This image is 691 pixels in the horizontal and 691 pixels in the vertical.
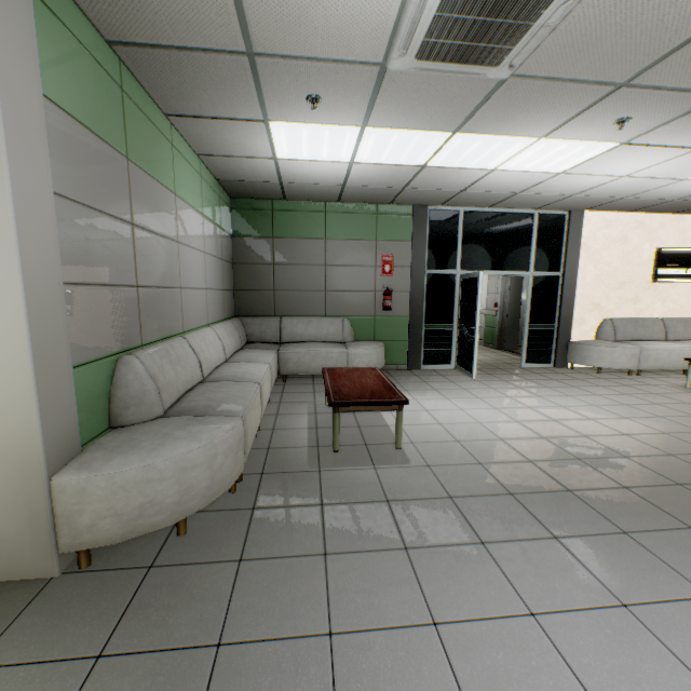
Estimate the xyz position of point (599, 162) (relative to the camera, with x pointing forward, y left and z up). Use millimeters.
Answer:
(4520, -3326, 2394)

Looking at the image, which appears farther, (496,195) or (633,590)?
(496,195)

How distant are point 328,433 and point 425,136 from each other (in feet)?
11.4

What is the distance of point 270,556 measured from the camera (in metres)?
2.07

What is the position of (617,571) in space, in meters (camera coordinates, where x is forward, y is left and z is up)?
(1.98, -1.56, -1.30)

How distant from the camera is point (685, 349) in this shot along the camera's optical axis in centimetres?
682

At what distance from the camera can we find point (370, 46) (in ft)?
8.02

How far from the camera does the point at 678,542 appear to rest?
2221 millimetres

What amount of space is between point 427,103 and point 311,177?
244 centimetres

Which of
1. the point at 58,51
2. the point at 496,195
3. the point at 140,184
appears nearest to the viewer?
the point at 58,51

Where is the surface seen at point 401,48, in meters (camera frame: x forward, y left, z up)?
(2.39, -0.38, 2.06)

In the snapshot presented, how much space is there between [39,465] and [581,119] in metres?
5.13

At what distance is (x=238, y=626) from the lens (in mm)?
1633

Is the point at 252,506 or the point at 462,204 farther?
the point at 462,204

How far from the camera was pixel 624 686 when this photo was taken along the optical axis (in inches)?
55.1

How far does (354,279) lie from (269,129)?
3459 millimetres

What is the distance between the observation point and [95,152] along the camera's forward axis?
2.32 meters

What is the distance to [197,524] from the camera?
2.35 m

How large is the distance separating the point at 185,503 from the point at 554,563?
2.26m

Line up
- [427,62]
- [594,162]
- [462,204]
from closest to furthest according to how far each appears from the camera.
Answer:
[427,62] < [594,162] < [462,204]

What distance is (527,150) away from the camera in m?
4.17

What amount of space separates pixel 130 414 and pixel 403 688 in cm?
223

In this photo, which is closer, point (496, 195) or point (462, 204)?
point (496, 195)
